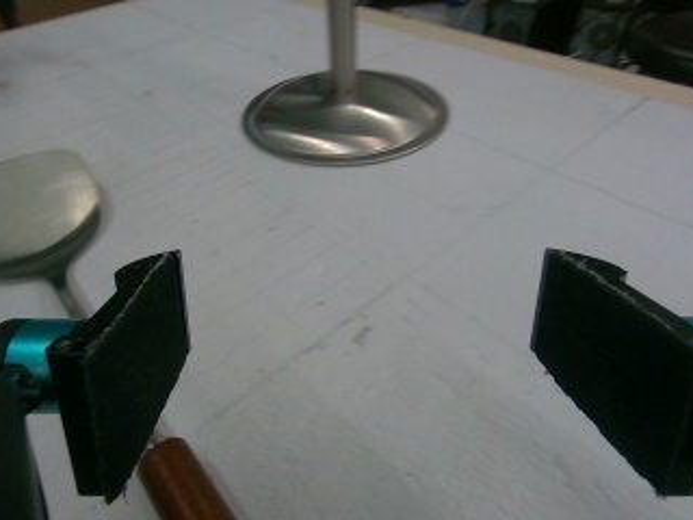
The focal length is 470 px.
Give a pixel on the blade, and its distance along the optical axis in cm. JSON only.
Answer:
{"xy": [16, 211], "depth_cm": 25.3}

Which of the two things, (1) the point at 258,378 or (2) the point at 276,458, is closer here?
(2) the point at 276,458

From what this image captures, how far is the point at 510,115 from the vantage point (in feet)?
1.08

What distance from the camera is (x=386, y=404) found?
171 millimetres

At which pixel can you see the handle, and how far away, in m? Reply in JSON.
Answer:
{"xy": [178, 482], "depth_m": 0.141}

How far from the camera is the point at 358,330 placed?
19.6 cm

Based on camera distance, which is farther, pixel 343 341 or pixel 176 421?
pixel 343 341

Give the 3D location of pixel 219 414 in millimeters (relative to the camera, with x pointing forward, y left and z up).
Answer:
(168, 46, -56)

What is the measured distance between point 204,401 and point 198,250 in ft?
0.29

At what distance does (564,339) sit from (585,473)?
0.272 feet

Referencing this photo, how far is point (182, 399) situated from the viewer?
17.2cm

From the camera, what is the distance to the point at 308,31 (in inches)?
18.93

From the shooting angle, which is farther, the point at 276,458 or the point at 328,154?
the point at 328,154

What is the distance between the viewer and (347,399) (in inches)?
6.78

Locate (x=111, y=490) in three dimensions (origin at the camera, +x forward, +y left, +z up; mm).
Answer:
(68, 35, -35)

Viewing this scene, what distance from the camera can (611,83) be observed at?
363mm

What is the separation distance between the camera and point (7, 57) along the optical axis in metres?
0.47

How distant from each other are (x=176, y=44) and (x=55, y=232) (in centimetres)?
31.3

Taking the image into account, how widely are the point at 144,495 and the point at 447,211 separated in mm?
189
